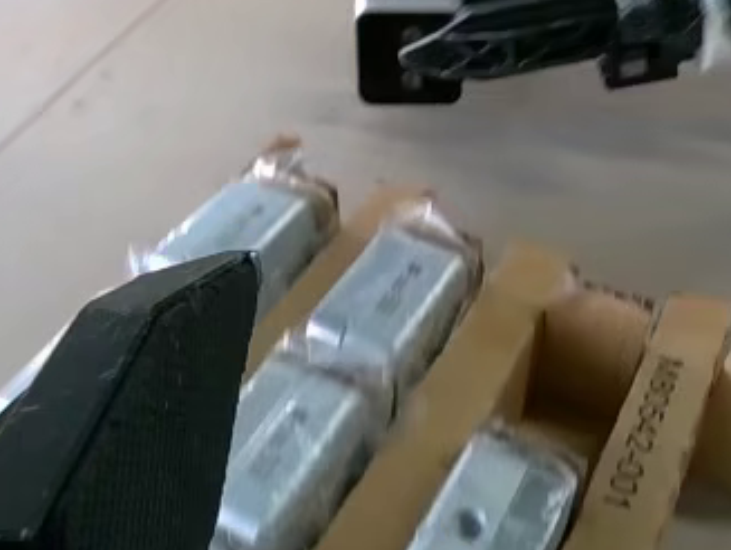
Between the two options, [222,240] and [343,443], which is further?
[222,240]

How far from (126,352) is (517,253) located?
167mm

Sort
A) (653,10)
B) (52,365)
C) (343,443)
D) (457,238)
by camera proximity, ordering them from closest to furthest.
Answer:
1. (52,365)
2. (343,443)
3. (457,238)
4. (653,10)

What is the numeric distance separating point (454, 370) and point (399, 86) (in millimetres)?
151

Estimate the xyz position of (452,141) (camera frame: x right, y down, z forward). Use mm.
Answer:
(32, -48, 310)

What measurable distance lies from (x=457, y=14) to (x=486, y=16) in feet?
0.04

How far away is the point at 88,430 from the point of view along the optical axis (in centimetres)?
6.6

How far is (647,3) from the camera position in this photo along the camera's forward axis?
0.27 metres

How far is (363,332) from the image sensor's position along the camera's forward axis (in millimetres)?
201

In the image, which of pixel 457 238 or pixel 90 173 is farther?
pixel 90 173

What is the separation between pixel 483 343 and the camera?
210 millimetres

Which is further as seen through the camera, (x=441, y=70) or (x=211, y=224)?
(x=441, y=70)

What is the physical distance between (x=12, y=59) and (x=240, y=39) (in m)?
0.09

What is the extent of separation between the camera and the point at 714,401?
0.20m

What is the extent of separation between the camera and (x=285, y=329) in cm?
22.2

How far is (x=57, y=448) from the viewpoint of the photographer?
0.07 m

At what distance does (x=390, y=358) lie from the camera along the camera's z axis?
19.6cm

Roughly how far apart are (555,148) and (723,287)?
0.08 meters

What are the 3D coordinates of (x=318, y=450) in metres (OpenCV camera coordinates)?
(-0.009, 0.035, 0.182)

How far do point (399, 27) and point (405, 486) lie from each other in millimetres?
179

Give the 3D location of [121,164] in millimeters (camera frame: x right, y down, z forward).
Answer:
(-82, -38, 310)

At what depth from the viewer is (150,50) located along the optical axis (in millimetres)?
360

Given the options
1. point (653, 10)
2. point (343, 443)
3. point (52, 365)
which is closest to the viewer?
point (52, 365)
